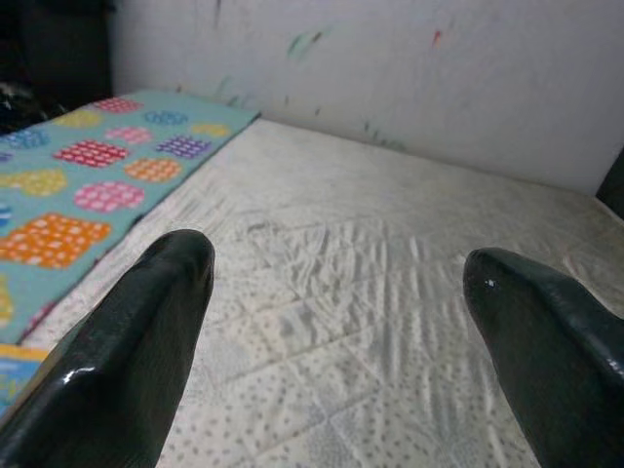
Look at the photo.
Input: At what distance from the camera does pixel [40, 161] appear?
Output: about 83.8 cm
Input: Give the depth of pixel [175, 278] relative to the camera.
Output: about 7.5 cm
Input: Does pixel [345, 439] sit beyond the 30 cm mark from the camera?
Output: yes
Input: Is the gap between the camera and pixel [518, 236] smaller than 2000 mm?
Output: yes
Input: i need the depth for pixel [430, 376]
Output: about 54.6 cm
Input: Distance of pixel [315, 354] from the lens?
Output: about 54.5 cm
